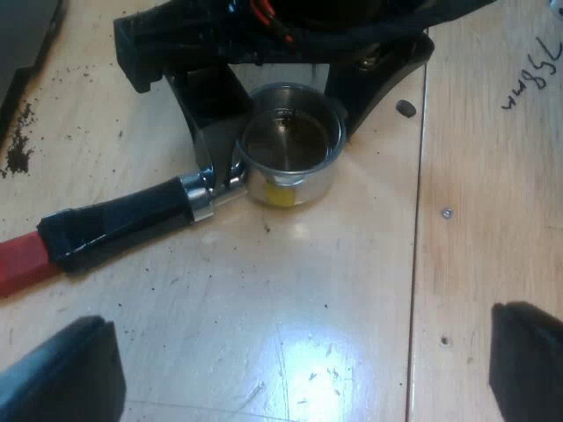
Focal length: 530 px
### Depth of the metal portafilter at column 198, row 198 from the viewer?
About 27.5 cm.

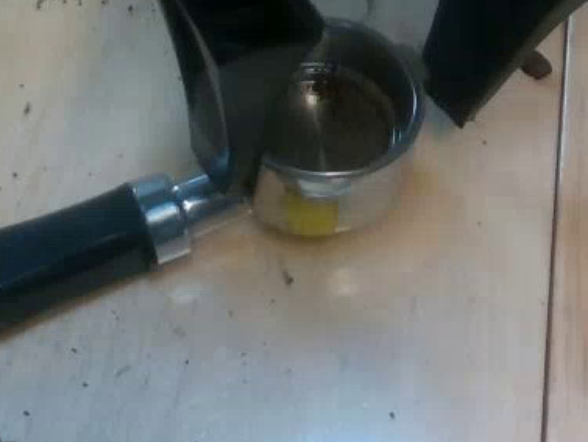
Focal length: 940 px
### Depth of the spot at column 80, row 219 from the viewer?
About 27.5 cm.

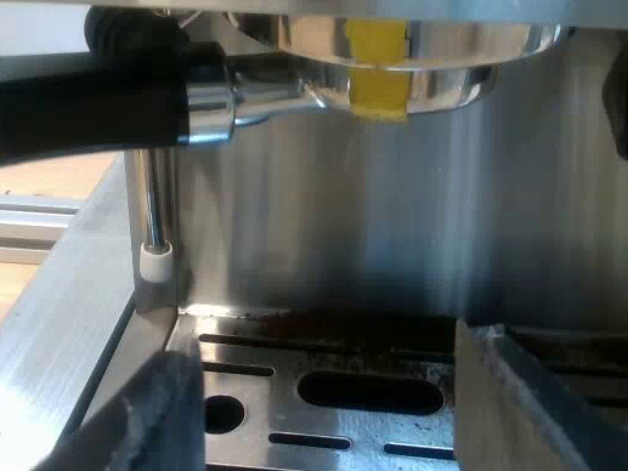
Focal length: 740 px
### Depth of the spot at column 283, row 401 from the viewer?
About 28.5 cm.

